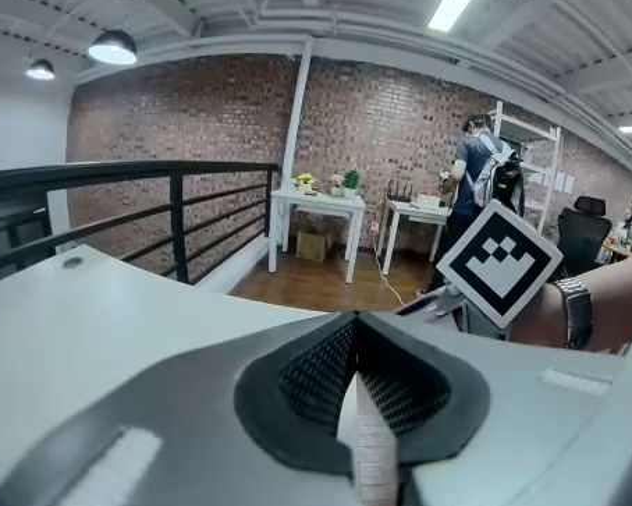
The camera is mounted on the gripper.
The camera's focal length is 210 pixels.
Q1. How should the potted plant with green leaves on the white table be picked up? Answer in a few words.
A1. By the pot, keeping it upright.

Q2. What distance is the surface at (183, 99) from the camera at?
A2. 2.43 metres

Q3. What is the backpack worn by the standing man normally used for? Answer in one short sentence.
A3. It is used for carrying belongings on the back.

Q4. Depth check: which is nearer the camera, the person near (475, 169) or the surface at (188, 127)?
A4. the person near (475, 169)

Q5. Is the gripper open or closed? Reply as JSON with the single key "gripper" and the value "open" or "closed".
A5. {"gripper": "closed"}

